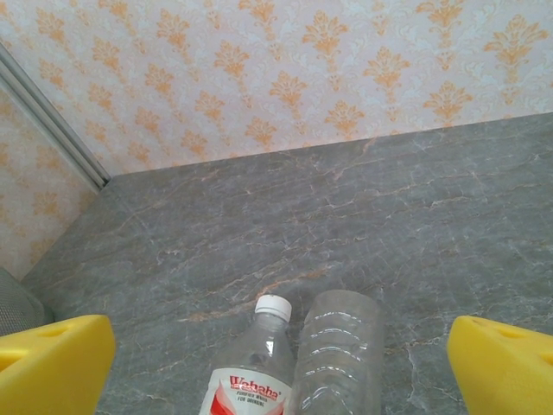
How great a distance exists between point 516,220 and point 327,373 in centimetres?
24.6

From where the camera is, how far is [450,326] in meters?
0.28

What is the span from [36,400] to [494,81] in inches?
20.23

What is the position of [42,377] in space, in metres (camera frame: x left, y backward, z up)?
(0.047, -0.067, -0.035)

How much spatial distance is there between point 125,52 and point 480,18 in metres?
0.50

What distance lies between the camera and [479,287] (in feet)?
0.96

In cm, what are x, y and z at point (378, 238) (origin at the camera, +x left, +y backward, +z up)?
(-10.7, -36.9, -3.7)

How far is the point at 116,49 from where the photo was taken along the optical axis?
539 mm

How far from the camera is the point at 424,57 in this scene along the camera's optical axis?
1.391ft

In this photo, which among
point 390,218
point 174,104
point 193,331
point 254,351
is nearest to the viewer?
point 254,351

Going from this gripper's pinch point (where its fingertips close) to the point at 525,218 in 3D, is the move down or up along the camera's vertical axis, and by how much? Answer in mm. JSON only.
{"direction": "up", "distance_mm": 22}

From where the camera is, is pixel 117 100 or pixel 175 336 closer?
pixel 175 336

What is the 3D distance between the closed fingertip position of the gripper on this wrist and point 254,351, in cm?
18.5

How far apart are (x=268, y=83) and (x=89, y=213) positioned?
1.395 feet

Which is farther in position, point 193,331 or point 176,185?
point 176,185

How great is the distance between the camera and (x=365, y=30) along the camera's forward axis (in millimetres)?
422

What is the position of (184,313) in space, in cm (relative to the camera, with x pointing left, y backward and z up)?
(10.9, -38.3, -12.4)

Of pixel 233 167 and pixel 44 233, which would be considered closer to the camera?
pixel 233 167

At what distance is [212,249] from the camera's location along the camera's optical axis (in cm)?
44.7

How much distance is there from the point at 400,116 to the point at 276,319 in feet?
1.14

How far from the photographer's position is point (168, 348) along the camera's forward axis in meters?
0.35

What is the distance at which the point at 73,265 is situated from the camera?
530mm

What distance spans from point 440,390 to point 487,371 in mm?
207

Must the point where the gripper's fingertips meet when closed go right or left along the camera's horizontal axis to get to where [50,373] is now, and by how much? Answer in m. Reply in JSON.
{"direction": "left", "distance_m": 0.048}

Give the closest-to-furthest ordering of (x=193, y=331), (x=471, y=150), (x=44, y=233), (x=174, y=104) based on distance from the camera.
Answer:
(x=193, y=331), (x=471, y=150), (x=174, y=104), (x=44, y=233)

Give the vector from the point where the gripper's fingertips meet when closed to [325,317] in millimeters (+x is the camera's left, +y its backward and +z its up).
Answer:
(-34, -160, -50)

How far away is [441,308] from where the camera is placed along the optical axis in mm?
290
